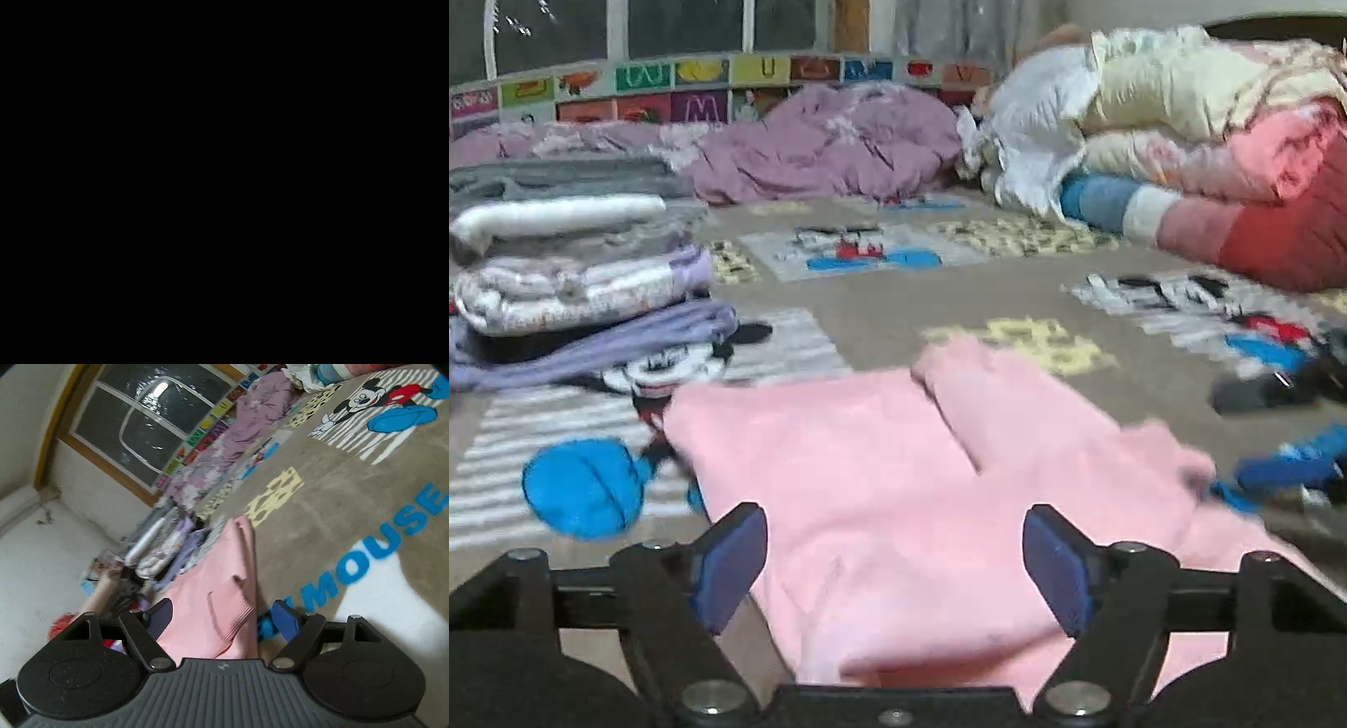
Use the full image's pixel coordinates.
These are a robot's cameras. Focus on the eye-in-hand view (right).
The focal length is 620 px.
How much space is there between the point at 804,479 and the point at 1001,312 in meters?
0.358

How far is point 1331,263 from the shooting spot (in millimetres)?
732

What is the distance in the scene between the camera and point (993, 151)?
1.418m

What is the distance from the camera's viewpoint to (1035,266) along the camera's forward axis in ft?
2.689

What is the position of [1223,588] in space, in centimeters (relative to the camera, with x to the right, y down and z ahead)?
(5.1, 3.5, 8.3)

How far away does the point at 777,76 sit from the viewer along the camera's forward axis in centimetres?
167.6

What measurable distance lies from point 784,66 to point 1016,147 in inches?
31.84

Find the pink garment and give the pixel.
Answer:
[910,493]

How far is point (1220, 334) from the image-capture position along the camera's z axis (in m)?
0.578

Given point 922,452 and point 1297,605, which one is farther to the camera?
point 922,452

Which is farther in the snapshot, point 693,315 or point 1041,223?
point 1041,223

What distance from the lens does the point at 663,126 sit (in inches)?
61.47

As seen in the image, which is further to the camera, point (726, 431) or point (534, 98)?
point (534, 98)

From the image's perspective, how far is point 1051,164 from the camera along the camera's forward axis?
1.207m

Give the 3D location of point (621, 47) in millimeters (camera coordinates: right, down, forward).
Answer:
(-805, -926, 1500)

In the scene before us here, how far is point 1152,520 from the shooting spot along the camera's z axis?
274 mm

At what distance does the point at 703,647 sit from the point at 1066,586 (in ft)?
0.218

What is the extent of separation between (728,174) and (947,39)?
0.934 metres
